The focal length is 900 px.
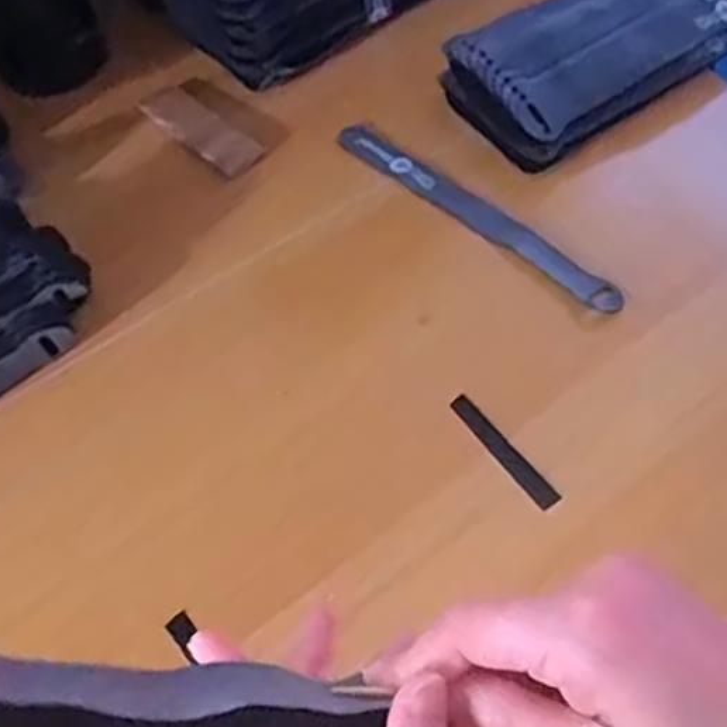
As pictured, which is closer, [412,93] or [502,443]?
[502,443]

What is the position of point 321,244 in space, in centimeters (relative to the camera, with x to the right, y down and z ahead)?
(-2.3, -6.8, 52.5)

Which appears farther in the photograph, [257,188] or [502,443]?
[257,188]

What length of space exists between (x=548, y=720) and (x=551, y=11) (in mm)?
460

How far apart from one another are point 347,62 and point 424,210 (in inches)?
5.54

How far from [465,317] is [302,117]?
0.183 metres

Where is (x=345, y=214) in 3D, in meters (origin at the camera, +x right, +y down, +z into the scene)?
(-0.009, -0.086, 0.529)

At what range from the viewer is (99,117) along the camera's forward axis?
596 mm

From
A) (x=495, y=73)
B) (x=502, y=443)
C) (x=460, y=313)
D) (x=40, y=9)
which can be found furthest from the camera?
(x=40, y=9)

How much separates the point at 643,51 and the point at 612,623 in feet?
1.366

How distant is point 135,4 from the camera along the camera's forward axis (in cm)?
63.7

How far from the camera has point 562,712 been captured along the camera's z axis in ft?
0.813

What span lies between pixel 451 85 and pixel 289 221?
0.133 m

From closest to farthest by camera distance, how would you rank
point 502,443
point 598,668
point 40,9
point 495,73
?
point 598,668 < point 502,443 < point 495,73 < point 40,9

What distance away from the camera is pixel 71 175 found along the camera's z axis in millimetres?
577

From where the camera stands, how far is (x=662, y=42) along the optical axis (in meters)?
0.550

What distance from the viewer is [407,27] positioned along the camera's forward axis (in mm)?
613

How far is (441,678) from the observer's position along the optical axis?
10.22 inches

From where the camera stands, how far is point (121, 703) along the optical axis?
228mm

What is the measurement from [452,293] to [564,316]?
6.1cm

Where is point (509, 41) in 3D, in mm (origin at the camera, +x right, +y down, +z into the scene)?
(89, -195, 545)

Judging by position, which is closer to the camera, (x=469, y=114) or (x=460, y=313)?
(x=460, y=313)

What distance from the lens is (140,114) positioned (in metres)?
0.589
